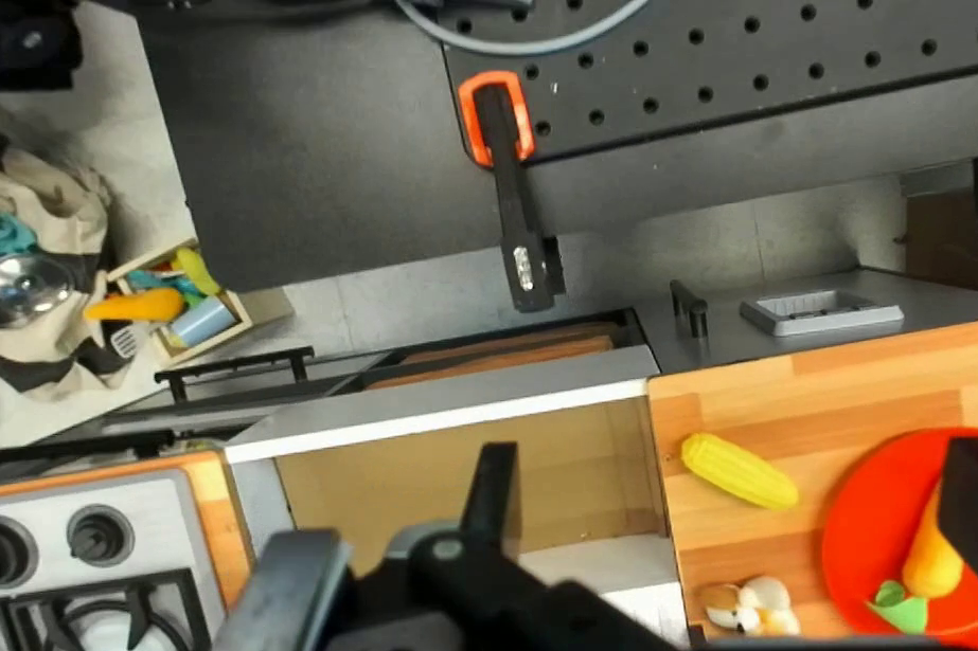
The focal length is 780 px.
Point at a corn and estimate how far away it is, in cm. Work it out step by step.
Location: (716, 458)
Opposite edges: (682, 444), (797, 501)
Apparent size = √((797 − 682)² + (501 − 444)²) = 128 px
Physical size ≈ 9.5 cm
Distance = focal length × physical size / apparent size = 780 × 9.5 / 128 = 57.9 cm
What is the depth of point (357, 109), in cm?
37.4
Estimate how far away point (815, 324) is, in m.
0.678
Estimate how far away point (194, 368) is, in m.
1.012
